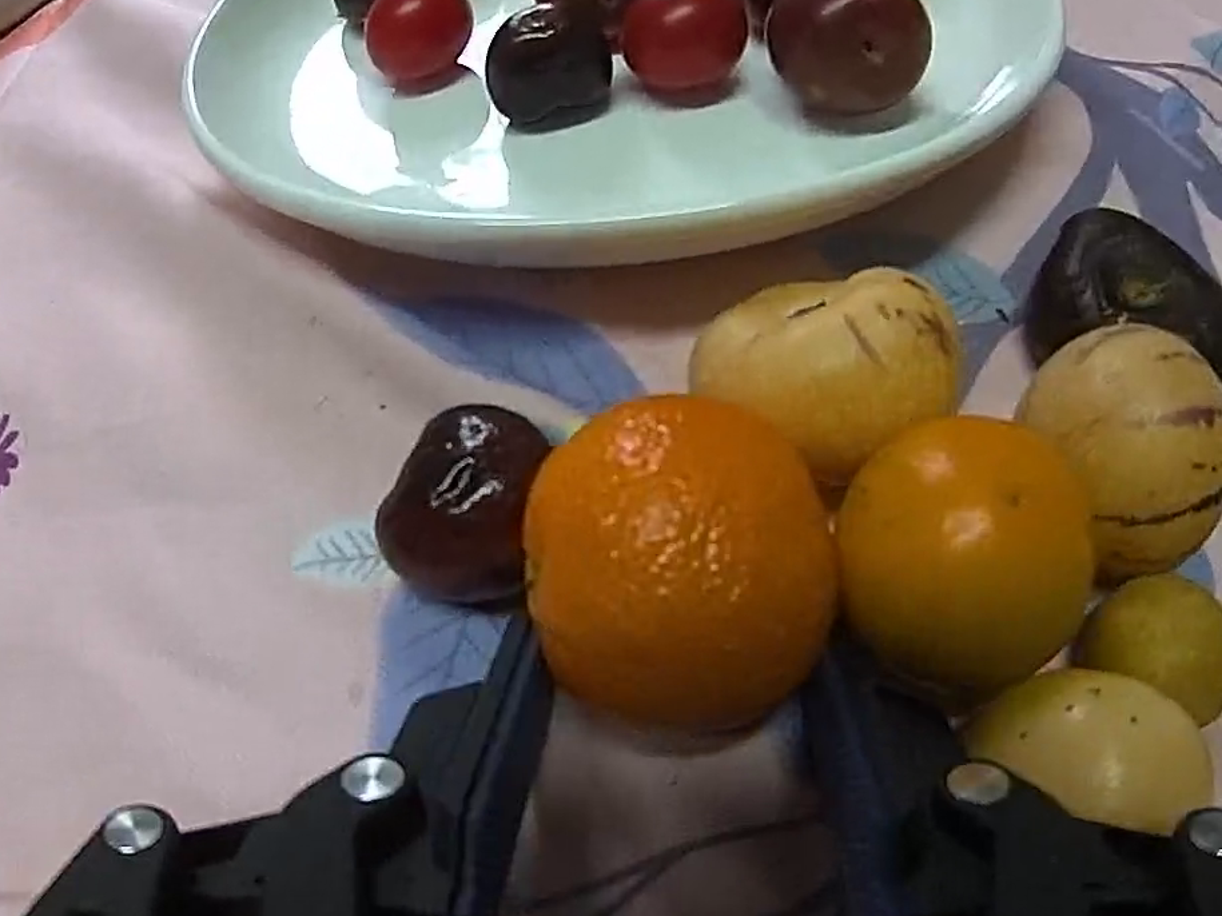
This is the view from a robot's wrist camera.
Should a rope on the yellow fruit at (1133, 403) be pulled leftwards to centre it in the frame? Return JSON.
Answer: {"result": "yes"}
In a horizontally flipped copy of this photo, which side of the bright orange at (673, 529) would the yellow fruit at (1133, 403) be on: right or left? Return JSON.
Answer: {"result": "left"}
